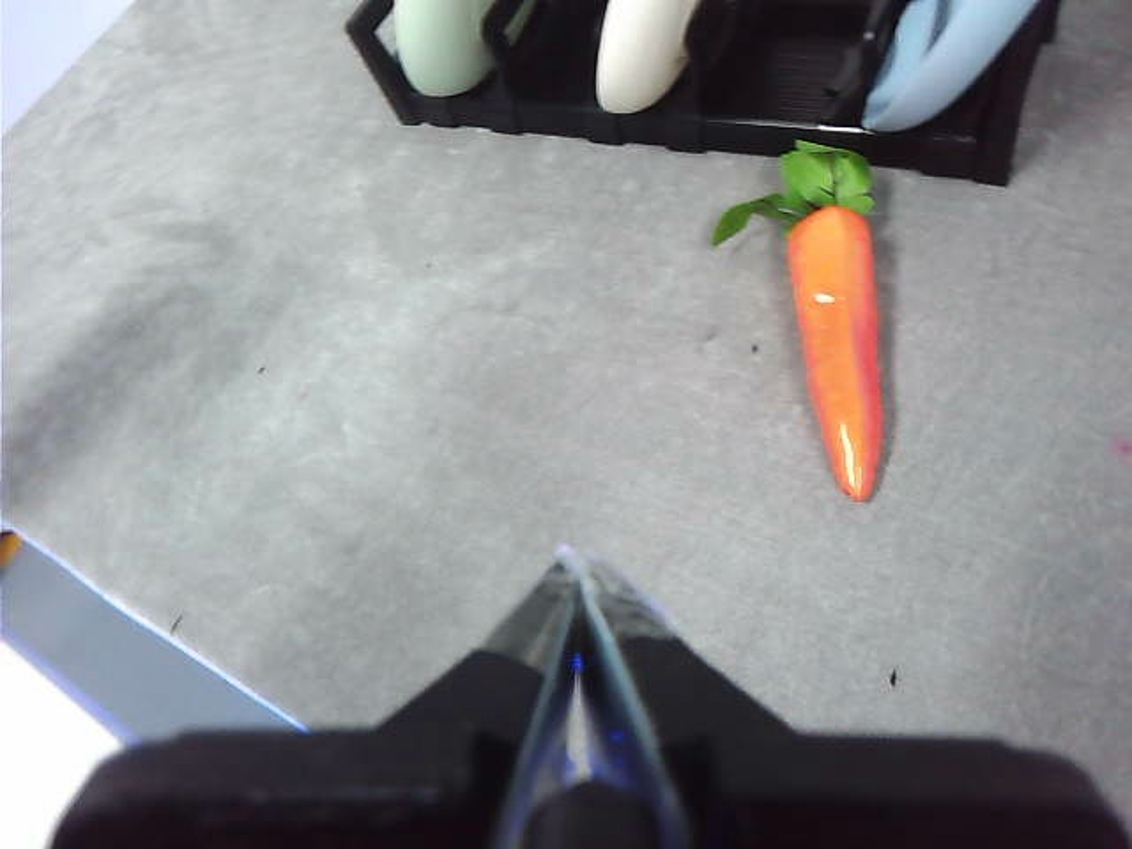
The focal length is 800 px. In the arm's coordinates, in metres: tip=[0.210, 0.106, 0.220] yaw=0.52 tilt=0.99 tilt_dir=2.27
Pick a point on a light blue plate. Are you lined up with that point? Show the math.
Light blue plate: pixel (948, 39)
Where the gripper would land, going straight down: (714, 797)
Error right in the image ~ 0.126 m
Error up in the image ~ 0.248 m
Image right, in the arm's axes = (cos(yaw), sin(yaw)) = (cos(0.52), sin(0.52)) = (0.868, 0.497)
Image up, in the arm's axes = (-sin(yaw), cos(yaw)) = (-0.497, 0.868)
Move = error right * image right + error up * image up = 0.126 * (0.868, 0.497) + 0.248 * (-0.497, 0.868) = (-0.014, 0.278) m
Target = tip + move = (0.210, 0.106) + (-0.014, 0.278) = (0.196, 0.384) m
Length of the move = sqrt((-0.014)**2 + 0.278**2) = 0.278 m
Lined up (within 0.02 m)? 0.278 >= 0.02, so no
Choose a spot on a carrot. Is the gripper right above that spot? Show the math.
Carrot: pixel (823, 207)
Where the gripper would land, going straight down: (714, 797)
Error right in the image ~ 0.081 m
Error up in the image ~ 0.256 m
Image right, in the arm's axes = (cos(yaw), sin(yaw)) = (cos(0.52), sin(0.52)) = (0.868, 0.497)
Image up, in the arm's axes = (-sin(yaw), cos(yaw)) = (-0.497, 0.868)
Move = error right * image right + error up * image up = 0.081 * (0.868, 0.497) + 0.256 * (-0.497, 0.868) = (-0.057, 0.262) m
Target = tip + move = (0.210, 0.106) + (-0.057, 0.262) = (0.153, 0.368) m
Length of the move = sqrt((-0.057)**2 + 0.262**2) = 0.268 m
Lined up (within 0.02 m)? 0.268 >= 0.02, so no
